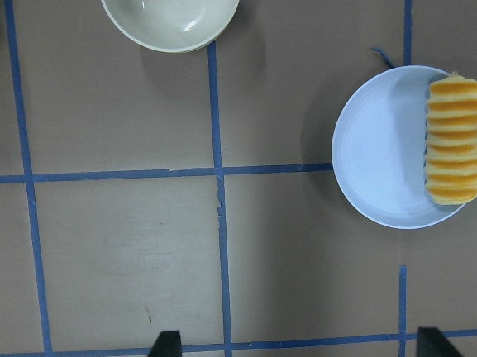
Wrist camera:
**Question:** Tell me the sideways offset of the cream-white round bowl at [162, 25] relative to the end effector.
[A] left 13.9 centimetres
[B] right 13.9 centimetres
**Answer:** [A] left 13.9 centimetres

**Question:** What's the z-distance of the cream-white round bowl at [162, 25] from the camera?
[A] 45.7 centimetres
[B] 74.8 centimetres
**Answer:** [A] 45.7 centimetres

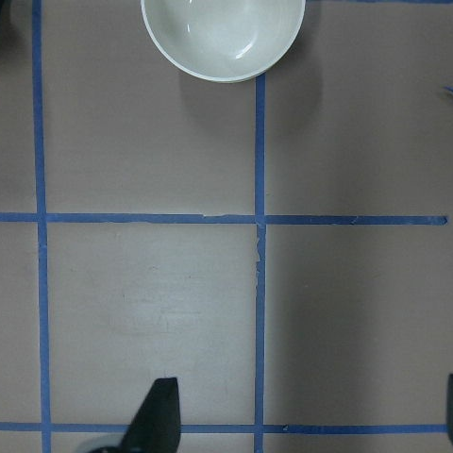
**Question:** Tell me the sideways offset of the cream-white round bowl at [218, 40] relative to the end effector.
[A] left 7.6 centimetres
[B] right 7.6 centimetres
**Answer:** [A] left 7.6 centimetres

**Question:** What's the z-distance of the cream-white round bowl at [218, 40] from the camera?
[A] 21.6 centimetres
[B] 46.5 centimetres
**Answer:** [B] 46.5 centimetres

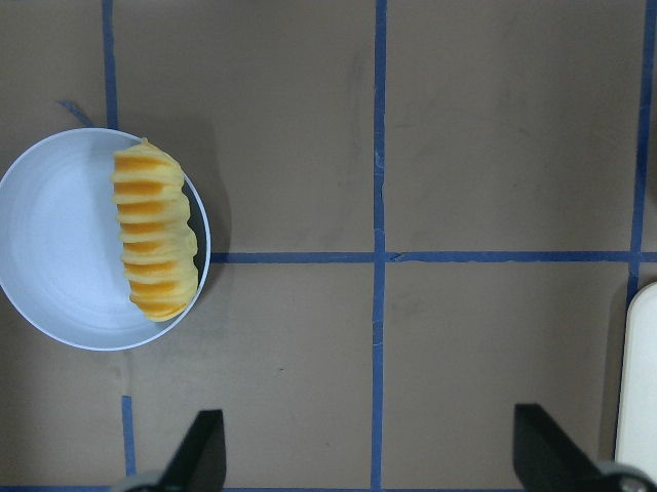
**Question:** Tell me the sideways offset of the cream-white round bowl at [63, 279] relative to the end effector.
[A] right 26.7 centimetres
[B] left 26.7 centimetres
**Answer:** [B] left 26.7 centimetres

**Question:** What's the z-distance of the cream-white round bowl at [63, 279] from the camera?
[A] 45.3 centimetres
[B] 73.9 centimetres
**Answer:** [A] 45.3 centimetres

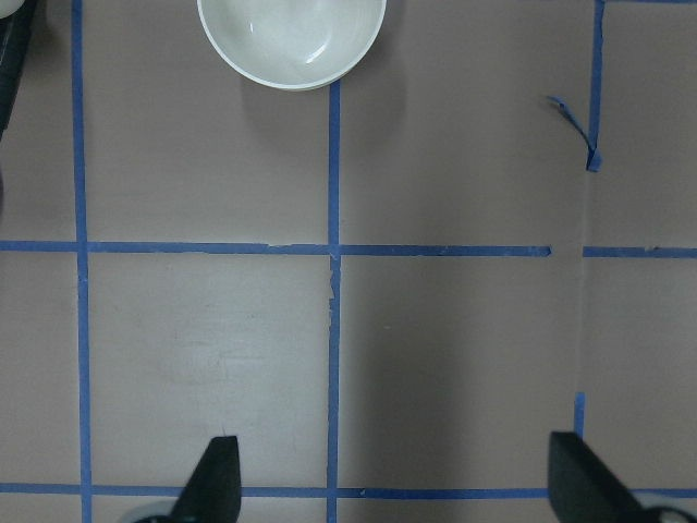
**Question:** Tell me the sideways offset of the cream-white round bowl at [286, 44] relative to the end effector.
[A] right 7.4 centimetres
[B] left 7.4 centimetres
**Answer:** [B] left 7.4 centimetres

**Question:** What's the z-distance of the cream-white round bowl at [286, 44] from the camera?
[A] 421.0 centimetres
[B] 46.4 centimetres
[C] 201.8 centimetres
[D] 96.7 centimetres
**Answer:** [B] 46.4 centimetres

